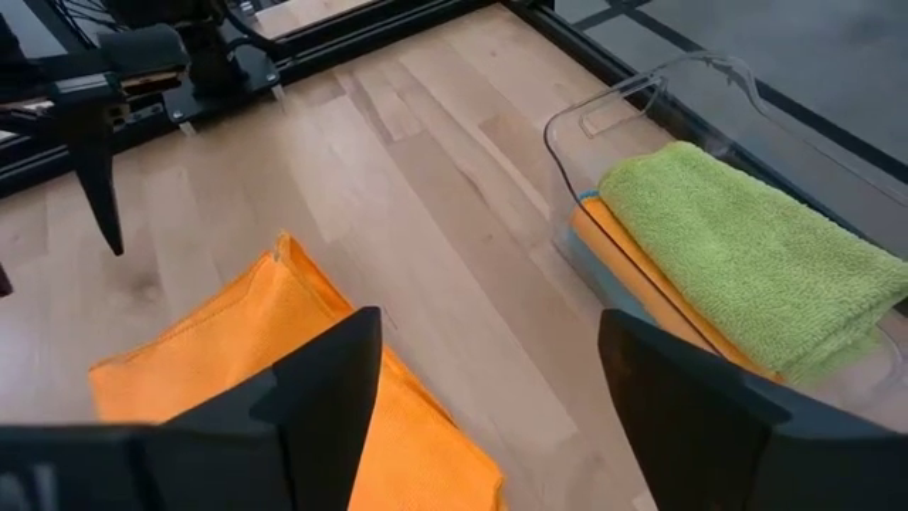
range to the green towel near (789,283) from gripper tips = 223 millimeters.
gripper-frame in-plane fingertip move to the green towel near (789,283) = Right by 172 millimeters; down by 46 millimeters.
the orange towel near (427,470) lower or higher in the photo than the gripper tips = Lower.
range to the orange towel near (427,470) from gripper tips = 217 millimeters.
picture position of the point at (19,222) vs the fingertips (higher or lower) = Higher.
